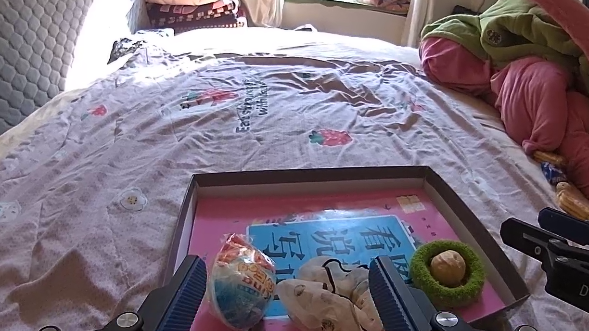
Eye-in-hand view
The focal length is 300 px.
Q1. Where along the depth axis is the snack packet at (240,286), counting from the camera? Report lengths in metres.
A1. ~0.187 m

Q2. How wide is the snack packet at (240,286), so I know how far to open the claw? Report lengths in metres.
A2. ~0.046 m

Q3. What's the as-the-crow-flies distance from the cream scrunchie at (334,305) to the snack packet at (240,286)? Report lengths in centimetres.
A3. ~6.8 cm

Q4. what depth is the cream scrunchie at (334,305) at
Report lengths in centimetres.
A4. ~14.9 cm

